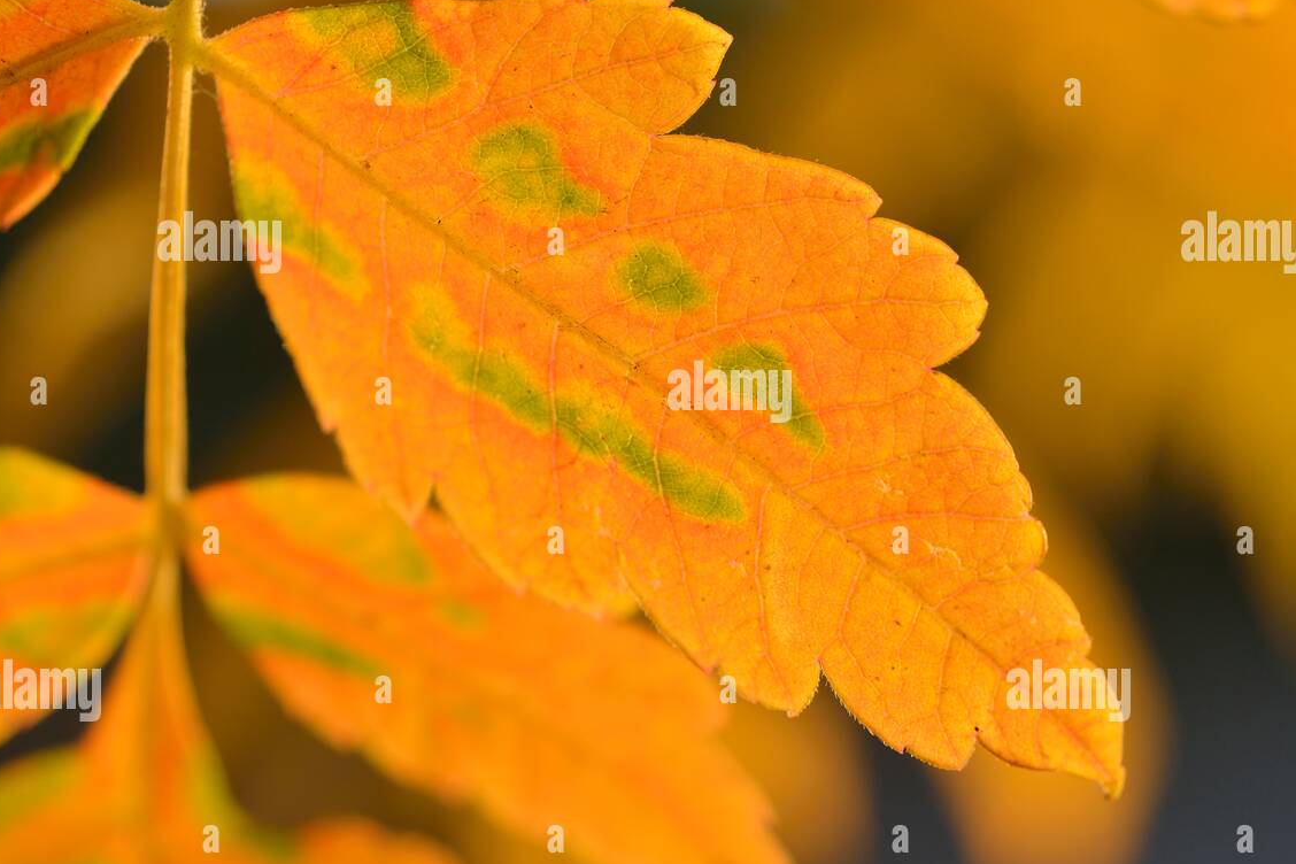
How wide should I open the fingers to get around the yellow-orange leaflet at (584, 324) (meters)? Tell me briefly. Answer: Approximately 0.029 m.
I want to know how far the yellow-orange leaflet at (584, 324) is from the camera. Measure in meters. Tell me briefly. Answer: The camera is 0.107 m from the yellow-orange leaflet at (584, 324).
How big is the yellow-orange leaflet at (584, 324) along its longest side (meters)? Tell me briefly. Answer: Roughly 0.067 m.
